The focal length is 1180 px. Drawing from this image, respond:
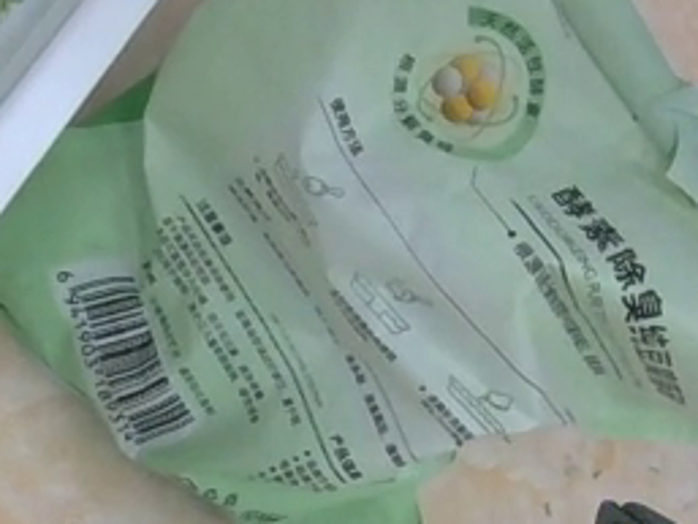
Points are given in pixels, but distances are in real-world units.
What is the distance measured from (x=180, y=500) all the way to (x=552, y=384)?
0.16m

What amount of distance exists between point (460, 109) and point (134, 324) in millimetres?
128

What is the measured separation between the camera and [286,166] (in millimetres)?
361

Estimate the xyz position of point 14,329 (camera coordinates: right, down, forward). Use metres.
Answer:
(-0.125, 0.026, 0.430)

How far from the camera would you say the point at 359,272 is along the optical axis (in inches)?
14.13

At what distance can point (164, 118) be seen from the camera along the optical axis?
15.63 inches

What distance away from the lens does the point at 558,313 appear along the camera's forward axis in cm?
35.5

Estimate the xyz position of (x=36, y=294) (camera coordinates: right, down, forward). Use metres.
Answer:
(-0.106, 0.011, 0.391)

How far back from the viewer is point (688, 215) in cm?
37.0

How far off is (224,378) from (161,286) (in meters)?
0.04

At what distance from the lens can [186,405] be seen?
389 millimetres

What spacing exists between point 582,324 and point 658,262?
1.17 inches

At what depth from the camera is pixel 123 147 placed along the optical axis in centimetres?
41.7

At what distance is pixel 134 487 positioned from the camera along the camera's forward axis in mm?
440

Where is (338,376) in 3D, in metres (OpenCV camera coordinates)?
(-0.004, 0.037, 0.374)

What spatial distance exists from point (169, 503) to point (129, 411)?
2.82 inches

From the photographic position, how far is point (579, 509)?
56.7 centimetres
